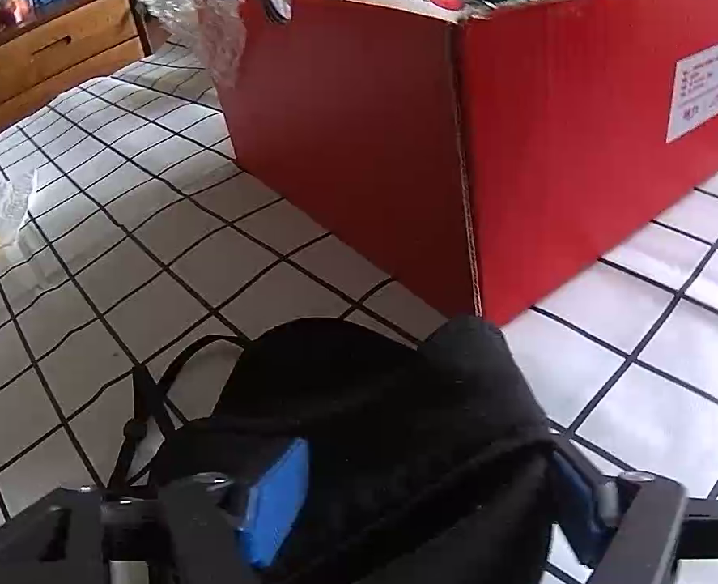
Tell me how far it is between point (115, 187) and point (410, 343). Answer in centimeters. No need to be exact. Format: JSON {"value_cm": 24}
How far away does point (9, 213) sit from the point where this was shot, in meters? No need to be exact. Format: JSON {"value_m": 0.36}
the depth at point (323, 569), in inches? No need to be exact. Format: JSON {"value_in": 5}
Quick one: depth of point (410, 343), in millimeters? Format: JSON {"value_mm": 211}
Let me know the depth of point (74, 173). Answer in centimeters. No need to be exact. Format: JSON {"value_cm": 40}
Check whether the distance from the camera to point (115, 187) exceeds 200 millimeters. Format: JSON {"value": true}
